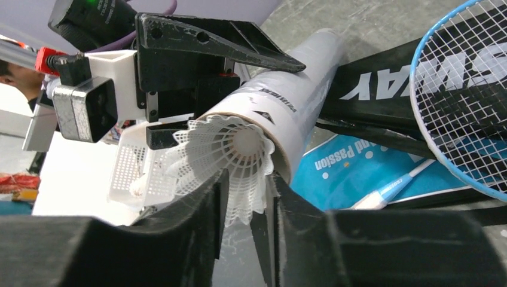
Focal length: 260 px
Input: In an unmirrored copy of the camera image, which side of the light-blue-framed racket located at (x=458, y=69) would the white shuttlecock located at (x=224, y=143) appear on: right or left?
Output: Left.
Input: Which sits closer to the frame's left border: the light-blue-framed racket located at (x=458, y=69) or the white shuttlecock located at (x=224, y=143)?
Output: The white shuttlecock.
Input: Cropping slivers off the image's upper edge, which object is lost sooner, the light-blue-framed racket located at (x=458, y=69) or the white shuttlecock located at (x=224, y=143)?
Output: The light-blue-framed racket.
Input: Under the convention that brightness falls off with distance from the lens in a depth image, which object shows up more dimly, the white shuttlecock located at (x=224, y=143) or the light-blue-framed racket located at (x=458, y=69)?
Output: The light-blue-framed racket.
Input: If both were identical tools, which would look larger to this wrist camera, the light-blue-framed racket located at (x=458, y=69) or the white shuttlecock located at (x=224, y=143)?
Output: The white shuttlecock.
